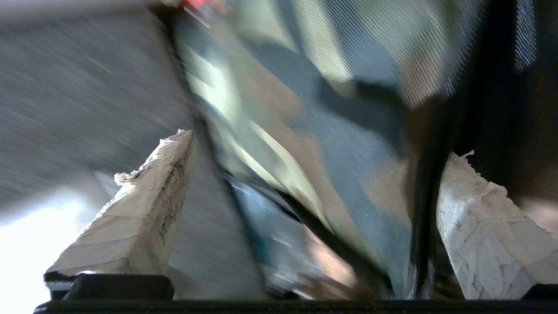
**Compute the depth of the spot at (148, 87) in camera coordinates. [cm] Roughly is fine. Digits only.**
55

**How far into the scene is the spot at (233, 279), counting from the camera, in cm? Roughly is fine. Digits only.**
73

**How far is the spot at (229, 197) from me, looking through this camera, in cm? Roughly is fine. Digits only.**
71

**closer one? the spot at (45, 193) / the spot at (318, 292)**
spot at (45, 193)

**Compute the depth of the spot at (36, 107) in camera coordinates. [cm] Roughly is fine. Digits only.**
46

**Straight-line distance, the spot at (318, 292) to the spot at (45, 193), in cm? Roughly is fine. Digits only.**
64

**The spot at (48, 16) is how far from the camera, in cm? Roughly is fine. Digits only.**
46

